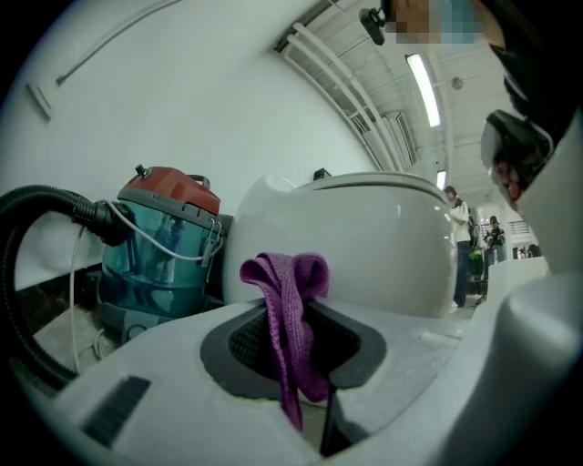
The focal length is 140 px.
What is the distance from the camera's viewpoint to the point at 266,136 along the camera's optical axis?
89.1 centimetres

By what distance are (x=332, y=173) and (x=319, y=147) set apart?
303 mm

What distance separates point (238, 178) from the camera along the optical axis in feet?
2.485

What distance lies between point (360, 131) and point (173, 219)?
285.1 cm

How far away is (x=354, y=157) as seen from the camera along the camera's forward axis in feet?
6.140

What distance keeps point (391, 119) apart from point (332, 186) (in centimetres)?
276.7

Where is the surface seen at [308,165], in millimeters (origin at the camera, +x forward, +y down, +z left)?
(1165, -588, -142)

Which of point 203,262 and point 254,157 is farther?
point 254,157

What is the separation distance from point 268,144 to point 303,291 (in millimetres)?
1064

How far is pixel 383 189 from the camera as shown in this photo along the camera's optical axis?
6.82 inches

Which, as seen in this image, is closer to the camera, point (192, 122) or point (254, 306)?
point (254, 306)

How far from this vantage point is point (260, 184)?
0.410 meters

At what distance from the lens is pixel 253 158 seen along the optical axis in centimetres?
82.4

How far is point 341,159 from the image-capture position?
1.572m

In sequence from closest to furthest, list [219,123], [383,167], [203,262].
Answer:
1. [203,262]
2. [219,123]
3. [383,167]

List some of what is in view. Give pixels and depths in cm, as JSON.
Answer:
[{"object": "cloth", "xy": [287, 296], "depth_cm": 8.6}]

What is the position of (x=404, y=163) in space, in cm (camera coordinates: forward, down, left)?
(234.5, -146.9, -243.4)

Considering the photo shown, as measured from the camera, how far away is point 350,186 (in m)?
0.202
